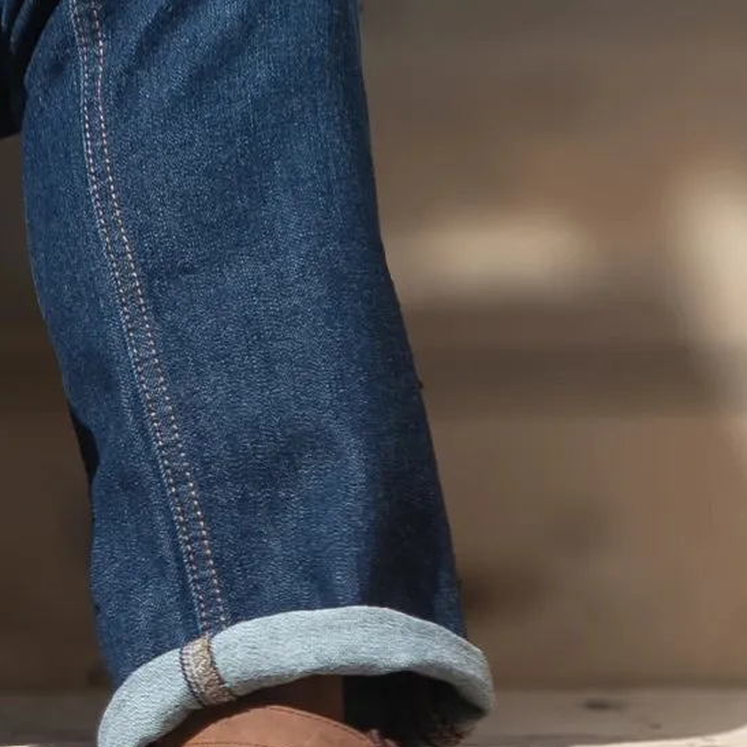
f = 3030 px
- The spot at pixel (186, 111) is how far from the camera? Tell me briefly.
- The range from the camera to the spot at pixel (186, 111) is 119.2 cm.
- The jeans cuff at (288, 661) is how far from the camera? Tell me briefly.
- The range from the camera to the jeans cuff at (288, 661) is 113.5 cm.
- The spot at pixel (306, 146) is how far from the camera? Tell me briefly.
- The range from the camera to the spot at pixel (306, 146) is 118.4 cm.
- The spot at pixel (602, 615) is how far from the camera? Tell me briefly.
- The range from the camera to the spot at pixel (602, 615) is 164.8 cm.
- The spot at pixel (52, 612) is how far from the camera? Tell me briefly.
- The range from the camera to the spot at pixel (52, 612) is 163.8 cm.
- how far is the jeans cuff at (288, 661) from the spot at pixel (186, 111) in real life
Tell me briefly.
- distance from the spot at pixel (186, 111) to the jeans cuff at (288, 661) is roughly 22.2 cm
